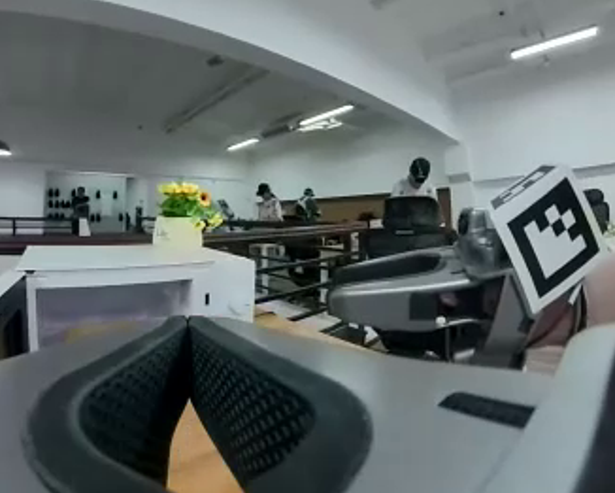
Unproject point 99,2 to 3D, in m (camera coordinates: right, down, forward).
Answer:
(-0.837, -1.077, 0.720)

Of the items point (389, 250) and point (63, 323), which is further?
point (389, 250)

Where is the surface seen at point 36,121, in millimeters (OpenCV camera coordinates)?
(-4363, -1942, 2934)

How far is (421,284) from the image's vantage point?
8.13 inches

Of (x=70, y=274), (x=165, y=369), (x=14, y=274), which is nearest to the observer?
(x=165, y=369)

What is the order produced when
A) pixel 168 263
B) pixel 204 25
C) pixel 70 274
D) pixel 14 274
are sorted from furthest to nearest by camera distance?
pixel 204 25, pixel 168 263, pixel 70 274, pixel 14 274

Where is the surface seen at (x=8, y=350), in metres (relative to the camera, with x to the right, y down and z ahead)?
(-0.331, 0.155, 0.219)

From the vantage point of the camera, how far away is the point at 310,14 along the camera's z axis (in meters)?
1.83

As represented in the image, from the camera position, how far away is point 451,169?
15.931ft

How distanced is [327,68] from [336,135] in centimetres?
366.0

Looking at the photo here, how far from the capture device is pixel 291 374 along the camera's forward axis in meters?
0.08

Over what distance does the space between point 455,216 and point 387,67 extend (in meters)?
3.08

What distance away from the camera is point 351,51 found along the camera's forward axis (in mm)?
2222

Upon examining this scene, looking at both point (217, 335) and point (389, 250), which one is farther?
point (389, 250)

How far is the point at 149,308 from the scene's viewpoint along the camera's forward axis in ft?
2.06

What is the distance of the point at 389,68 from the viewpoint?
276.0 centimetres

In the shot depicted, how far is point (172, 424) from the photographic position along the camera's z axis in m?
0.10

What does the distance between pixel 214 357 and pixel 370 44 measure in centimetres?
320.3

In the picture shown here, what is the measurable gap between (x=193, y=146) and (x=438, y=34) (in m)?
4.71

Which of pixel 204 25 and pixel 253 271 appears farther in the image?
pixel 204 25

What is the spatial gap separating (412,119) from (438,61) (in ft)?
5.58

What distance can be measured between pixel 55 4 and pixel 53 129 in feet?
13.57

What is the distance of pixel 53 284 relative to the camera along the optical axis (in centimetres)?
31.0
